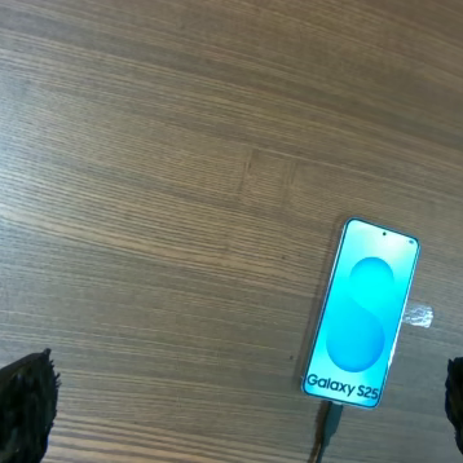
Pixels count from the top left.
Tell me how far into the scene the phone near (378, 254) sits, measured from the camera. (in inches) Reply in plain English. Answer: It's roughly 13.6 inches from the lens.
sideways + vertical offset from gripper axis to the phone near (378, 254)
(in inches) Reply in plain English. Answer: It's 3.9 inches right and 3.8 inches down.
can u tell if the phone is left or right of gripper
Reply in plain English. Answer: The answer is right.
